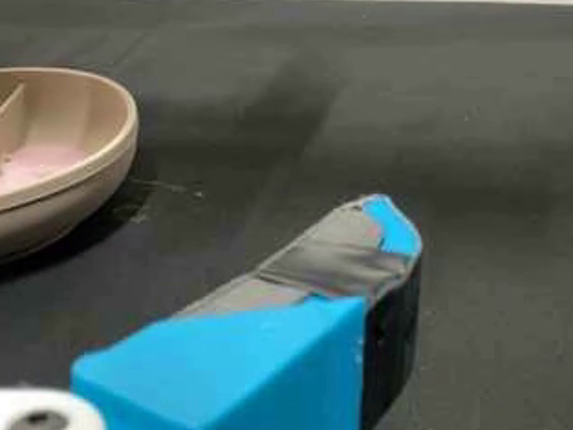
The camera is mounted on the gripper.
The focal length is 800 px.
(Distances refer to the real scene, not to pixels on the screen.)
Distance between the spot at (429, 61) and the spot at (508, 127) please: 0.106 m.
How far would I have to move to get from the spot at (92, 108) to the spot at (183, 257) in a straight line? 0.127 m.
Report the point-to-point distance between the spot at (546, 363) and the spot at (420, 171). 0.149 m.
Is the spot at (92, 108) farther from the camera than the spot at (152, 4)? No.
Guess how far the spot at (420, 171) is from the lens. 0.455 m.
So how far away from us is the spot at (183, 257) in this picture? 0.407 m.
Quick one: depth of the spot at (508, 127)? 0.487 m.
